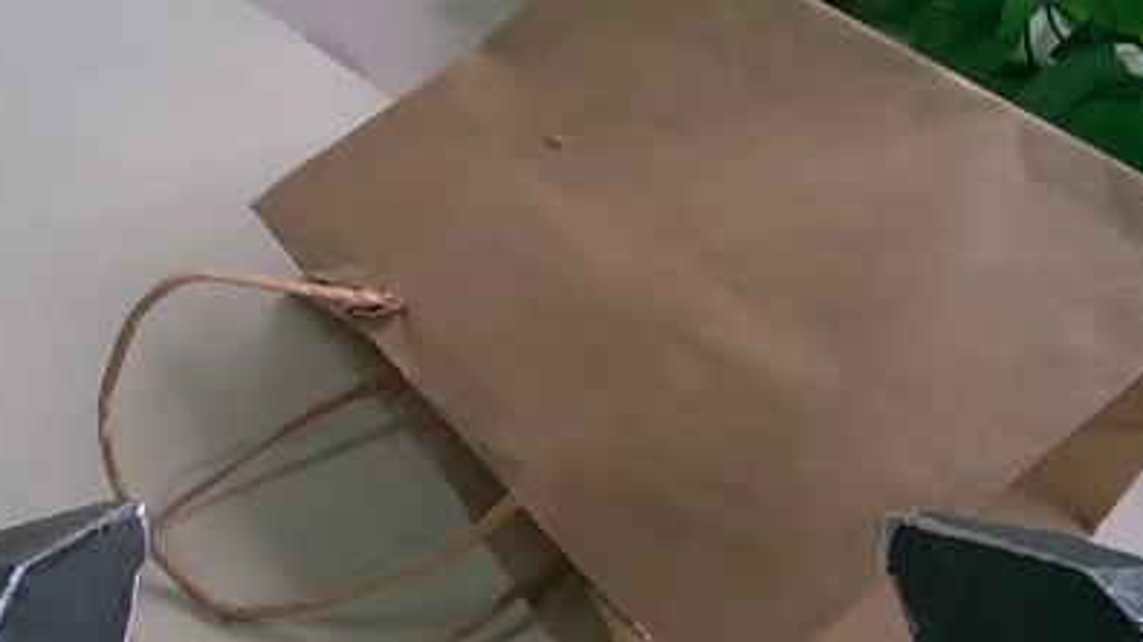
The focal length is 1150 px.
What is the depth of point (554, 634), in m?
0.266
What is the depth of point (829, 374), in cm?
23.9
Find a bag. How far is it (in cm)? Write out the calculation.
Location: (724, 284)
Endpoints: (479, 520), (1005, 102)
Size in pixels = sqrt((1005 - 479)^2 + (520 - 102)^2) = 672 px
Physical size: about 15.7 cm
Distance from the camera = focal length * physical size / size in pixels = 1150 * 15.7 / 672 = 26.9 cm
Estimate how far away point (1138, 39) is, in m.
0.356
